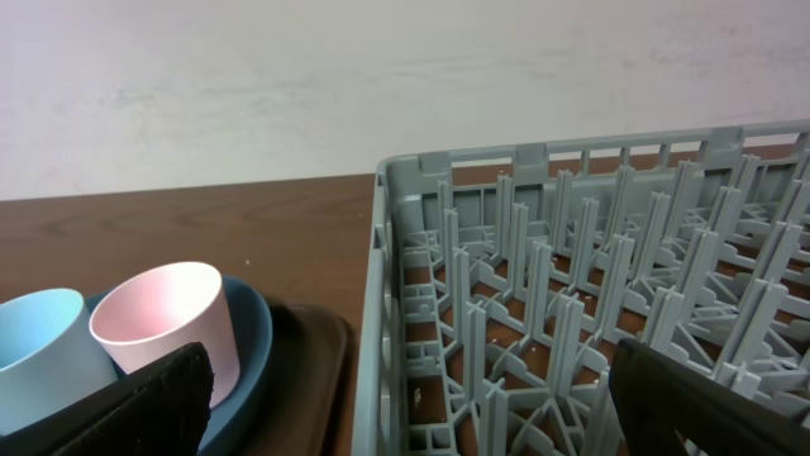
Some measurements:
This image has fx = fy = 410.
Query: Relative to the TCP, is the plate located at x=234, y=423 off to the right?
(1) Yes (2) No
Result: (2)
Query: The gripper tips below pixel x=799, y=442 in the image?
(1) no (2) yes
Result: (1)
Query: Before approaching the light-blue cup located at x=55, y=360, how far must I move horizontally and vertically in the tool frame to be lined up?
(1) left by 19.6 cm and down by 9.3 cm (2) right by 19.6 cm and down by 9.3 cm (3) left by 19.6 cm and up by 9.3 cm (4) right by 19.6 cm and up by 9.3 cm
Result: (1)
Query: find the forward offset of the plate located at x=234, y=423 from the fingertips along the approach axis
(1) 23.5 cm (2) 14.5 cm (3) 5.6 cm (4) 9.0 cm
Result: (4)
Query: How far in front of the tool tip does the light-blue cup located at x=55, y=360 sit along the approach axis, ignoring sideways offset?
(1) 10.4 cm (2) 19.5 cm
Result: (1)
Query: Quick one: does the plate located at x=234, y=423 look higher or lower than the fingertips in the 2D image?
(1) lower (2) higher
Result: (1)
